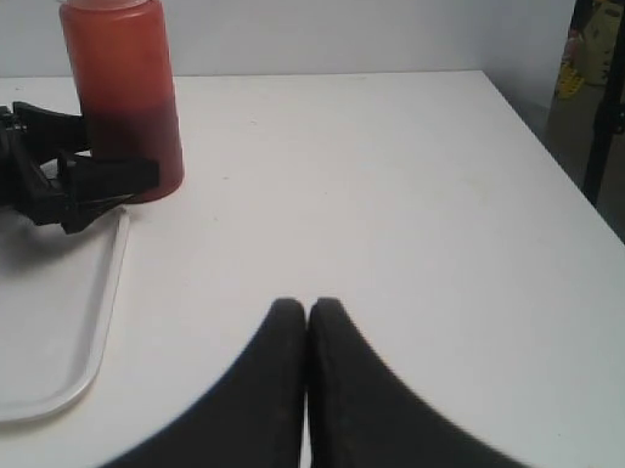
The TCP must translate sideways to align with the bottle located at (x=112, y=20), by 12.6 cm to the left.
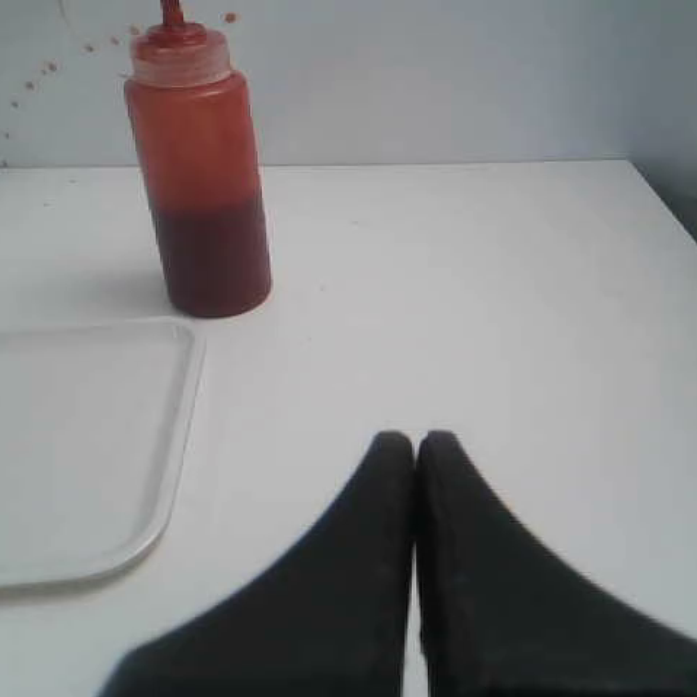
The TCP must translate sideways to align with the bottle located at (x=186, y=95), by 12.3 cm to the left.
